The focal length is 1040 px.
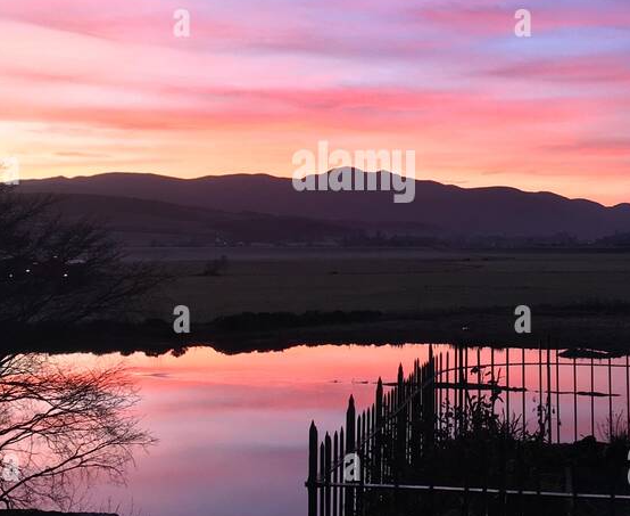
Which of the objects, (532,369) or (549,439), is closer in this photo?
(549,439)

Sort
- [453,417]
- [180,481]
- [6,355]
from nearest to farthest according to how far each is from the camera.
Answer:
[453,417] < [6,355] < [180,481]

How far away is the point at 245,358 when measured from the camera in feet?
138

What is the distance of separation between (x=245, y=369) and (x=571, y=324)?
15932mm

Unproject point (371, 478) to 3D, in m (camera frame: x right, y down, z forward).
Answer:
(0.52, 2.00, 9.46)

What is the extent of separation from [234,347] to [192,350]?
184 cm

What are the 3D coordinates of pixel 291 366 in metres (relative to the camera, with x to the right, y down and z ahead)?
(-0.85, 4.03, 38.86)

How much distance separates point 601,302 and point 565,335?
16.1 meters

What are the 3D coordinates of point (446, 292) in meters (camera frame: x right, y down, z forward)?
(9.48, 2.45, 74.31)

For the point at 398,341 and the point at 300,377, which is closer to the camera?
the point at 300,377

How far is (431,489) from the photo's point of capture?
264 inches

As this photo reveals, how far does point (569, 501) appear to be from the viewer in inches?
299

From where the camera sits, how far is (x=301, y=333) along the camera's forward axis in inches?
1933

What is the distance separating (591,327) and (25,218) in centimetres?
3050

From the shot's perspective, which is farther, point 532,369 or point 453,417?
point 532,369

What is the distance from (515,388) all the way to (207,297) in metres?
55.3

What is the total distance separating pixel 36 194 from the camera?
19289 millimetres

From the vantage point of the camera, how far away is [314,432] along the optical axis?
6.68 meters

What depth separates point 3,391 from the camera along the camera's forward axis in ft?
60.7

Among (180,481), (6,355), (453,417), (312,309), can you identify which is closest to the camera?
(453,417)

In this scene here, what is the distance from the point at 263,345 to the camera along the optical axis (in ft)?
151

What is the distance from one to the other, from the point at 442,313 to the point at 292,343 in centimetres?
1160

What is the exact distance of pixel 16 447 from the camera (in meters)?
24.8
